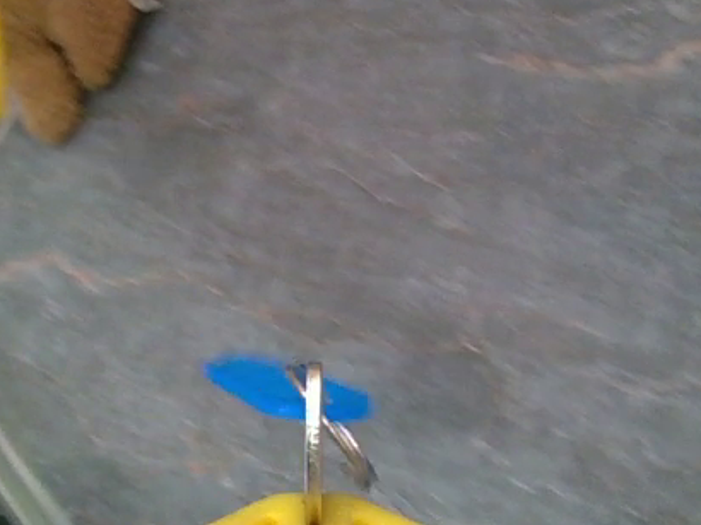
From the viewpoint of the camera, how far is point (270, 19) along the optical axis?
477mm

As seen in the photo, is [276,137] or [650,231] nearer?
[650,231]

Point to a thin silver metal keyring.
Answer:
[313,416]

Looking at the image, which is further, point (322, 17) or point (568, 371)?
point (322, 17)

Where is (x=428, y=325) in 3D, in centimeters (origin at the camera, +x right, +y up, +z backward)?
(4.2, -3.4, -36.3)

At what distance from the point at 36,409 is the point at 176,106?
241 millimetres

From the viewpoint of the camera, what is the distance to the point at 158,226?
46.4cm

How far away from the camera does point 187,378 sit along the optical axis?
1.368ft

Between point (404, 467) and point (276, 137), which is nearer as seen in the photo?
point (404, 467)

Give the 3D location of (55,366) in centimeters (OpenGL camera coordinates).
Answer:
(-21.1, -7.5, -46.6)

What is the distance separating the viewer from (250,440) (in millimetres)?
386

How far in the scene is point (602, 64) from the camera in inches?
14.45

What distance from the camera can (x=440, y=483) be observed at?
1.104 ft

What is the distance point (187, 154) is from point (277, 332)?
6.19 inches

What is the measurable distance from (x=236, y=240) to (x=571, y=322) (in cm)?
21.3

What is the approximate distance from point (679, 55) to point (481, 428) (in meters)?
0.216

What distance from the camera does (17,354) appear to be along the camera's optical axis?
485 millimetres

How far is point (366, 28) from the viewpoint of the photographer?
439mm
